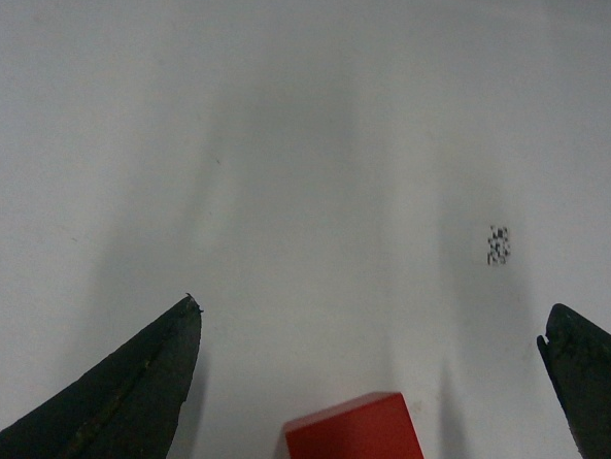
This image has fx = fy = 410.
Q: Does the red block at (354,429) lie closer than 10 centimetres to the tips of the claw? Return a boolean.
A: True
